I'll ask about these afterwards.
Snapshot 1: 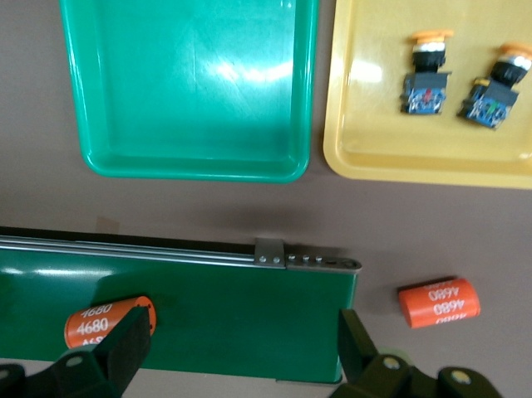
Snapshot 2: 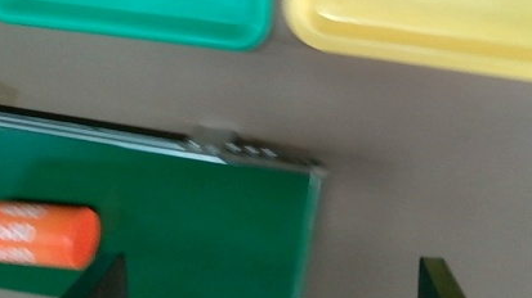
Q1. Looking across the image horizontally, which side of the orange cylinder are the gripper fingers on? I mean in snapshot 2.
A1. right

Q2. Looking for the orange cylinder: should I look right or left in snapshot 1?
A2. right

